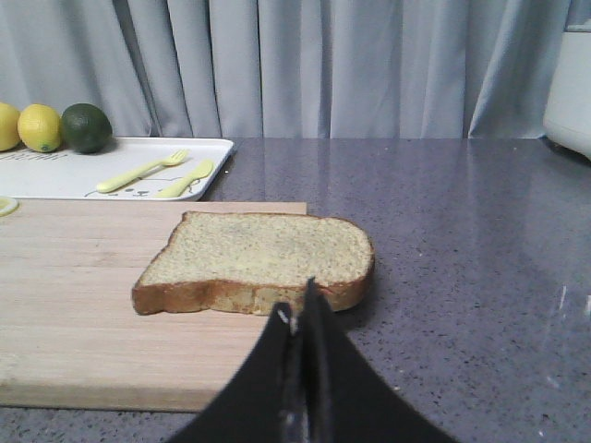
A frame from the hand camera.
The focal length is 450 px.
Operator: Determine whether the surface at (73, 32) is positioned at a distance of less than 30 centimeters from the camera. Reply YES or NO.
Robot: NO
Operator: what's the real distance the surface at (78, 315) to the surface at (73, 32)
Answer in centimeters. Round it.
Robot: ~61 centimeters
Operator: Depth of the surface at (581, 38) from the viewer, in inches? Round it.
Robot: ~22 inches
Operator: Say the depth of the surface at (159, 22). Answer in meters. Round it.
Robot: ~0.71 meters
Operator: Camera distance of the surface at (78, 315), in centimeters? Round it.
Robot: ~26 centimeters
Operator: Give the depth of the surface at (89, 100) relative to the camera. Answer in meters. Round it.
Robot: ~0.76 meters
